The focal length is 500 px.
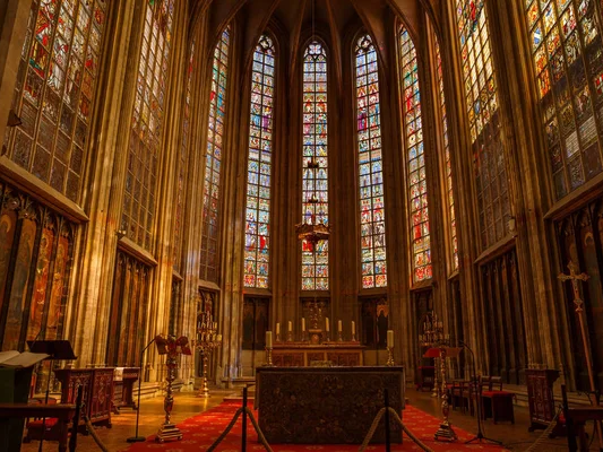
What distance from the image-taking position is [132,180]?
1569 centimetres

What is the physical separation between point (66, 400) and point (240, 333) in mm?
15008

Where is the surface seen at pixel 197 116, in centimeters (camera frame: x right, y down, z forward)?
(-449, -471, 2187)

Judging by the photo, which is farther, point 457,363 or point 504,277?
point 457,363

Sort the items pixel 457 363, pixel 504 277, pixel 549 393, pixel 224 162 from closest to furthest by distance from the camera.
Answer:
pixel 549 393, pixel 504 277, pixel 457 363, pixel 224 162

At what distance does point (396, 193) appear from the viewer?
80.9 ft

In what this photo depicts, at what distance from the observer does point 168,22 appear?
61.8 feet

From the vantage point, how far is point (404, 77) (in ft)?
83.0

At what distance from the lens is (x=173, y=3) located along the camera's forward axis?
773 inches

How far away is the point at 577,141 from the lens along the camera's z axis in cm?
1108

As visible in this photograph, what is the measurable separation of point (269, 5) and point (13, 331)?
21.5 m

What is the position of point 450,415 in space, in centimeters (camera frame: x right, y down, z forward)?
(327, 415, 1098)

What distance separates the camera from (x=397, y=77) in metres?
25.7

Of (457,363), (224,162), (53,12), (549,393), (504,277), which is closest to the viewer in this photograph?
(549,393)

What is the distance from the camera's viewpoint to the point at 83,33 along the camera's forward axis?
12619mm

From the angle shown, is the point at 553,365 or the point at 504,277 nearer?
the point at 553,365

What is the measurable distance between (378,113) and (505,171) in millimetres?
12655

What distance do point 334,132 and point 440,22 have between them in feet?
26.5

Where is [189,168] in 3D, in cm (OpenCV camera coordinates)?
(-467, -238, 2115)

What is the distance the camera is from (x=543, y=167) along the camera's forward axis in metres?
12.4

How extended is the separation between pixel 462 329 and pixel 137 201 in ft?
41.0

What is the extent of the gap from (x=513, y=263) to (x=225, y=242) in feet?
43.8

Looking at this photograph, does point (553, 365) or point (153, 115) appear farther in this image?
point (153, 115)
